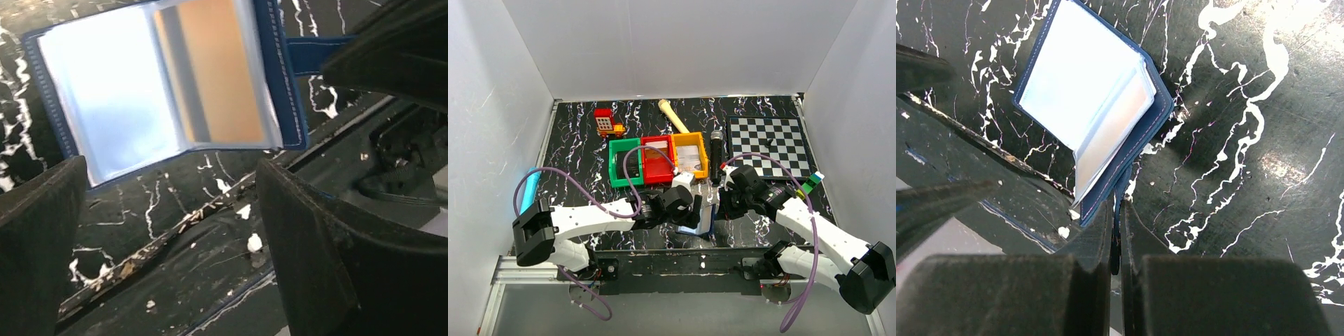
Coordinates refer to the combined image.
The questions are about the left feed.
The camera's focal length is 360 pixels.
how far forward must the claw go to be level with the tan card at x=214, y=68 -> Along where the gripper points, the separation between its tips and the tan card at x=214, y=68 is 76mm.
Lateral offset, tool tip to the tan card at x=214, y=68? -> Laterally, the tan card at x=214, y=68 lies away from the gripper tips by 25mm to the right.
